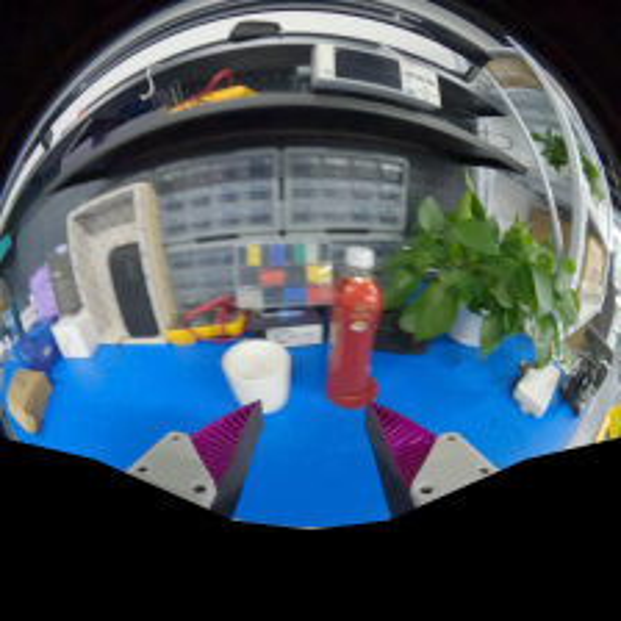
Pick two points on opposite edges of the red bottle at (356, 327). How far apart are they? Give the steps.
Actual size: about 5.1 cm
Opposite edges: (335, 326), (376, 329)
Size in pixels = sqrt((376 - 335)^2 + (329 - 326)^2) = 41 px
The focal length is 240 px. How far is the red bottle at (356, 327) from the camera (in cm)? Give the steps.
Distance = focal length * actual size / size in pixels = 240 * 5.1 / 41 = 29.9 cm
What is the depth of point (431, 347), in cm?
46.0
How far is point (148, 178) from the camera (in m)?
0.488
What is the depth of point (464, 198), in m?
0.353
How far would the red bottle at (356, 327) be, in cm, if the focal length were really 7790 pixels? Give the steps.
Distance = focal length * actual size / size in pixels = 7790 * 5.1 / 41 = 969.0 cm
